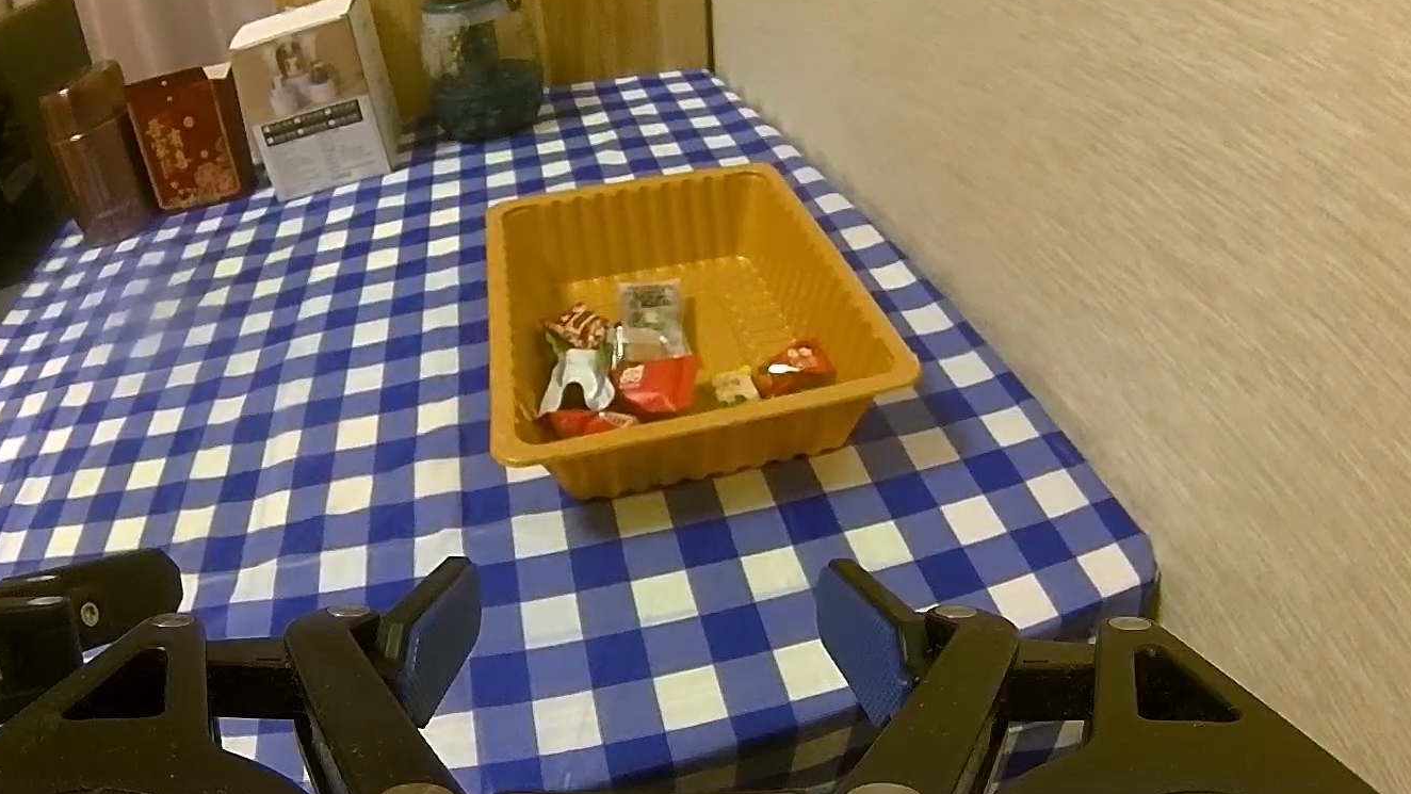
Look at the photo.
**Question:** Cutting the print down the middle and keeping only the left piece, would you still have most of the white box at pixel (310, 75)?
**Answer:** yes

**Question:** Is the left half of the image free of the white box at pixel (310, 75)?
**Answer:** no

